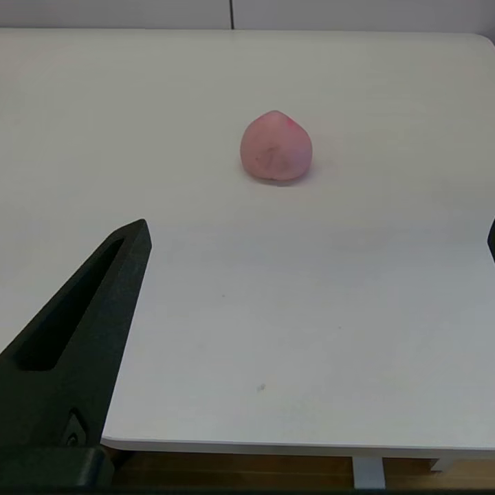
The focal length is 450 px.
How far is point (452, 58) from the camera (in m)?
0.558
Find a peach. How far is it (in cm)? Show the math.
Location: (276, 146)
Edges: (240, 147), (312, 147)
Span in the image = 312 − 240 = 72 px
Actual span ≈ 6.3 cm
Depth = focal length × actual span / span in the image = 450 × 6.3 / 72 = 39.4 cm
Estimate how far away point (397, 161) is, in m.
0.409
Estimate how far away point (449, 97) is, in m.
0.490
